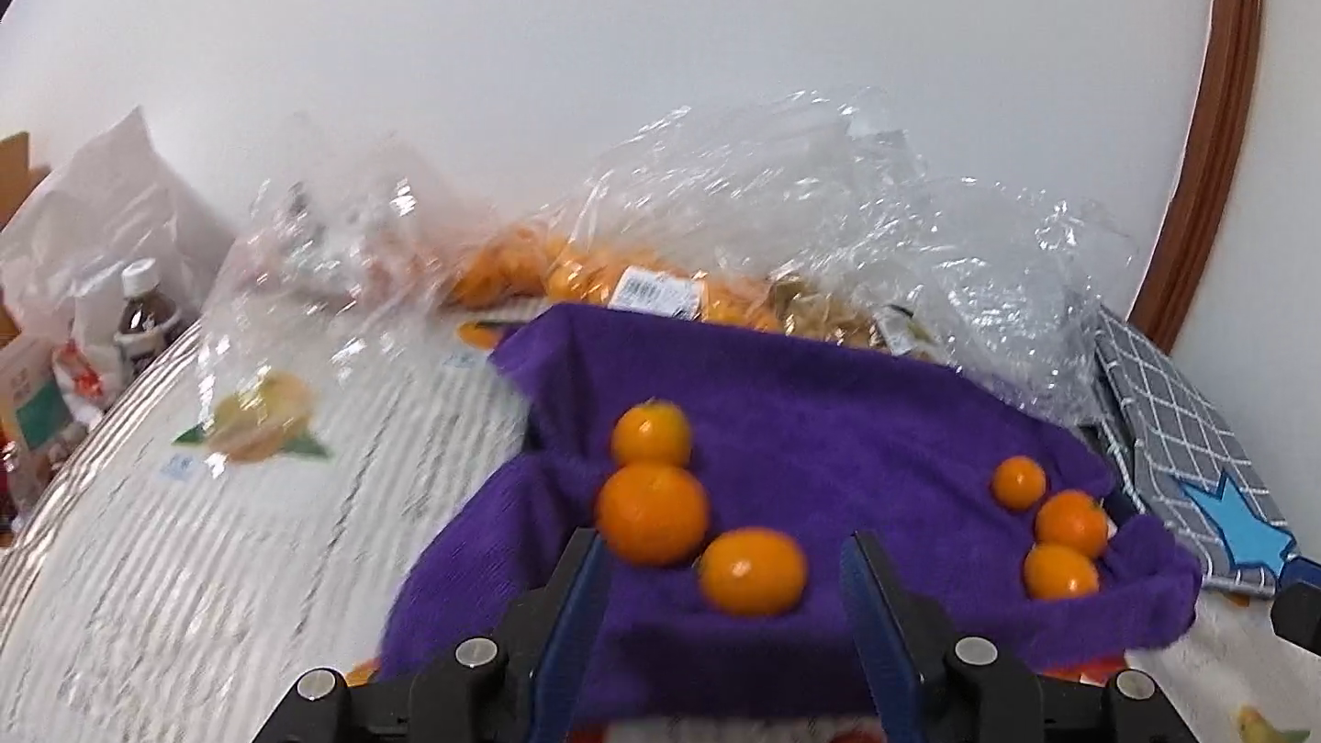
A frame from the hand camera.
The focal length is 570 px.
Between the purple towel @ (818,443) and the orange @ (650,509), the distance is 14 cm.
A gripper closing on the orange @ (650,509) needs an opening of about 4 cm.
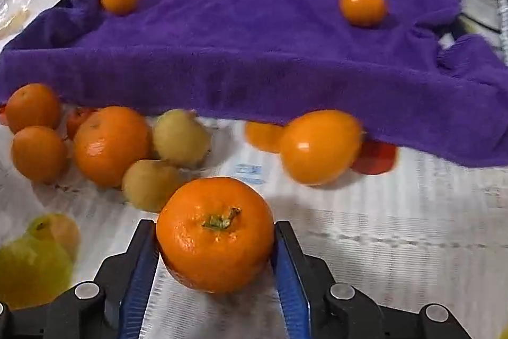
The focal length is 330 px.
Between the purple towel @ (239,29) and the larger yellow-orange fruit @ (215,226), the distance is 17 cm.
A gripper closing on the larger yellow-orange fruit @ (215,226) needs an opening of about 4 cm.
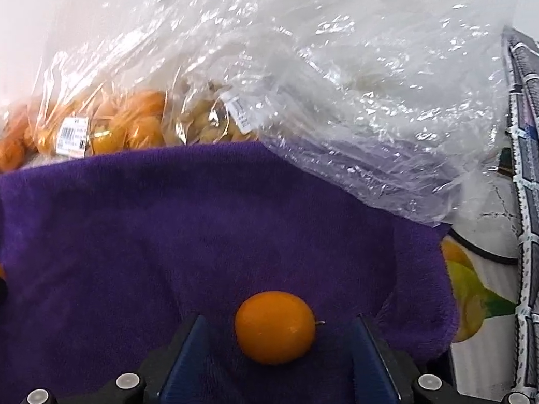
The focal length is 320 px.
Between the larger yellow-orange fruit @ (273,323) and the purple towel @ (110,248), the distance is 12 cm.
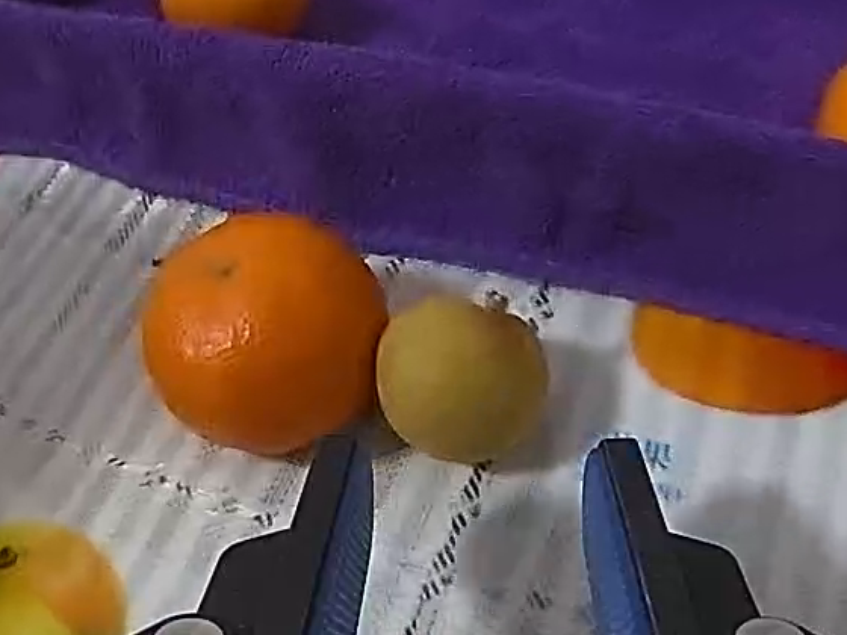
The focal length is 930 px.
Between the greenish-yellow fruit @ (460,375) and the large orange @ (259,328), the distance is 3 cm.
